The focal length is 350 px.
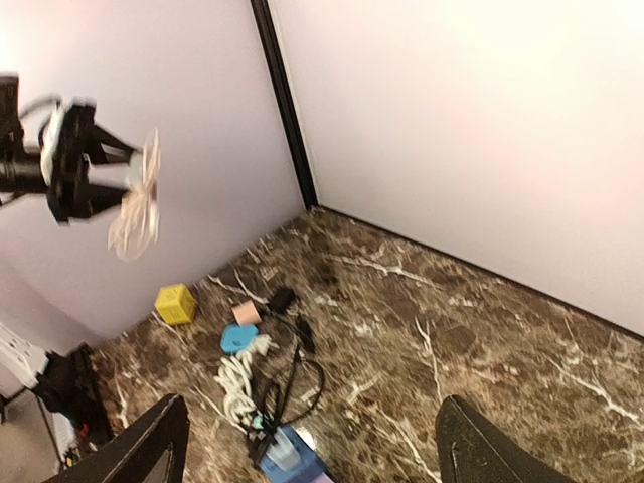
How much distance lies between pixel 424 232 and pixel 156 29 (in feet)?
2.402

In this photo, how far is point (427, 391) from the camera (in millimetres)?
451

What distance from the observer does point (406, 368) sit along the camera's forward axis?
49.3 cm

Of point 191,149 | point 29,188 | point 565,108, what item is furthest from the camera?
point 191,149

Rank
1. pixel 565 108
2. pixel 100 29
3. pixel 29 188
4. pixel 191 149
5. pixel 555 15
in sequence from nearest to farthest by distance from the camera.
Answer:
1. pixel 29 188
2. pixel 555 15
3. pixel 565 108
4. pixel 100 29
5. pixel 191 149

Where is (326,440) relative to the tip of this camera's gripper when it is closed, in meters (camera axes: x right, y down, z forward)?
(0.019, 0.223, 0.332)

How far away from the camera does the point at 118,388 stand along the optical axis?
1.831 ft

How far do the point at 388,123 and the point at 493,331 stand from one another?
43.9cm

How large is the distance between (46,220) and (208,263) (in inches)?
16.43

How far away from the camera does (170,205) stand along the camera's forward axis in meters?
0.740

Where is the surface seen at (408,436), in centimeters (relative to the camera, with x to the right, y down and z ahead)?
(12.9, 26.1, 40.3)

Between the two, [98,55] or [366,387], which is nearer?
[366,387]

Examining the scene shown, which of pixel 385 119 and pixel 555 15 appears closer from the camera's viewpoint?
pixel 555 15

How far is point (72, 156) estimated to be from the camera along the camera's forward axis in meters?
0.267

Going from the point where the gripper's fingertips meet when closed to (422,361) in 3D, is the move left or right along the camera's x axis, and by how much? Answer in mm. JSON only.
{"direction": "right", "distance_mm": 170}

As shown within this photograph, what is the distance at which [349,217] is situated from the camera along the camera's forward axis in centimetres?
88.1

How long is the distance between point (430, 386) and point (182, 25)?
0.833 metres

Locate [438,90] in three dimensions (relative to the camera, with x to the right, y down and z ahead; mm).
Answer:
(217, -263, 530)

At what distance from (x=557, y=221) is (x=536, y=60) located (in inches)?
10.32

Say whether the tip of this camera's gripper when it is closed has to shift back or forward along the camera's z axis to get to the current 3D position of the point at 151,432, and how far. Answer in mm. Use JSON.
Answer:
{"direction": "back", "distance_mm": 25}

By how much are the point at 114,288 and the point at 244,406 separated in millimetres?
441

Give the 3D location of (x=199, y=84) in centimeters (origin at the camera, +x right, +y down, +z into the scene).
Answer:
(-25.2, -35.4, 69.0)

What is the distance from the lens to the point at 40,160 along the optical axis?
0.261m

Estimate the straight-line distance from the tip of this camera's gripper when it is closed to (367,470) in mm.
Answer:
380

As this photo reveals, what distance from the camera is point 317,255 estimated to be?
0.775 meters

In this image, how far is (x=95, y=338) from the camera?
69.4 centimetres

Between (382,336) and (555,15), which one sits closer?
(555,15)
